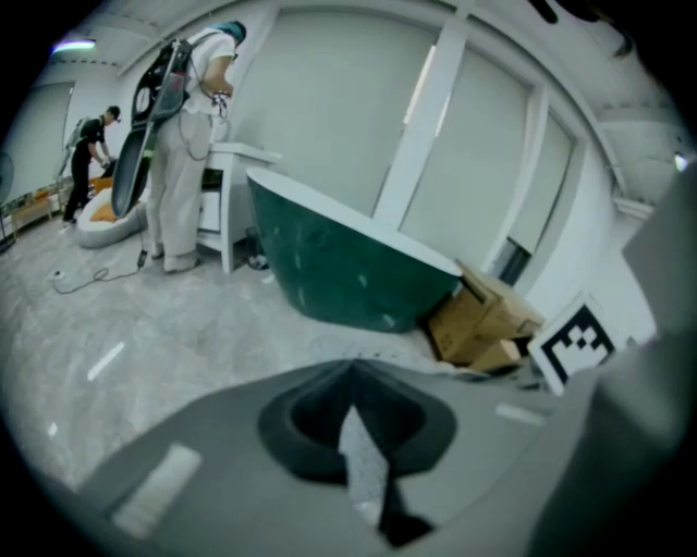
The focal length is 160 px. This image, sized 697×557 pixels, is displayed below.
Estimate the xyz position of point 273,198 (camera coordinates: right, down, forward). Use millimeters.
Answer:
(-265, -285, 507)

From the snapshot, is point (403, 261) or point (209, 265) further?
point (209, 265)

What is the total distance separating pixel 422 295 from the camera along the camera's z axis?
77.8 centimetres

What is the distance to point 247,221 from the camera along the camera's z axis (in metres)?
1.00

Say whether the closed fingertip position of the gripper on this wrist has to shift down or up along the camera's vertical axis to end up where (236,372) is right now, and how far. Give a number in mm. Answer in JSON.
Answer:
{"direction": "down", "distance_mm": 307}

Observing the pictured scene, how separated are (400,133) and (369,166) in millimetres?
365

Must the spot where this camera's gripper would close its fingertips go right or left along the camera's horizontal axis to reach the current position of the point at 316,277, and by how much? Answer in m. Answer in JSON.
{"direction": "left", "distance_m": 0.153}

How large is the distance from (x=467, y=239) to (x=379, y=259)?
1.16m

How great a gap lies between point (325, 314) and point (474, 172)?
1570 mm

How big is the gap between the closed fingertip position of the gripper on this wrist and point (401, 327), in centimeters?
92.9

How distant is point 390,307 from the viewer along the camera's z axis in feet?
2.69

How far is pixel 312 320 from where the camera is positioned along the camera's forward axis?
0.89 meters

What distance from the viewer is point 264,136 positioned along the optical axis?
101.9 cm

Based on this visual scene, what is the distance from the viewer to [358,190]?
121.2 cm

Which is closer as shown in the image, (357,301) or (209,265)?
(357,301)

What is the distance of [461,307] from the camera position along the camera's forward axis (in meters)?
0.81

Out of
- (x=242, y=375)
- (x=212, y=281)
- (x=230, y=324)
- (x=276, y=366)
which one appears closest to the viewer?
(x=242, y=375)

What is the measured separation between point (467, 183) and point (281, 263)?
1.50 metres

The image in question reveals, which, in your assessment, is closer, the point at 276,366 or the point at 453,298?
the point at 276,366

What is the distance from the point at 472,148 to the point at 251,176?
5.117 feet

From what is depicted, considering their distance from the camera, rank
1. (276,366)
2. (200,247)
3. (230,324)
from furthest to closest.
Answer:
(200,247)
(230,324)
(276,366)

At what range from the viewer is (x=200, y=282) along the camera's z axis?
809 millimetres

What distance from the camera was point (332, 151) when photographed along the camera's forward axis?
42.50 inches

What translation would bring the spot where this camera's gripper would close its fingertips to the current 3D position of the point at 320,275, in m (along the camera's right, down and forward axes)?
(-0.133, -0.072, 0.580)

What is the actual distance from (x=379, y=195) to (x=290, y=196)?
697mm

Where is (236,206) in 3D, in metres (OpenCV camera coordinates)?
(-0.684, -0.448, 0.828)

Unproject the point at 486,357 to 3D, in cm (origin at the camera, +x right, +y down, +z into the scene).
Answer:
(49.9, 28.4, 46.5)
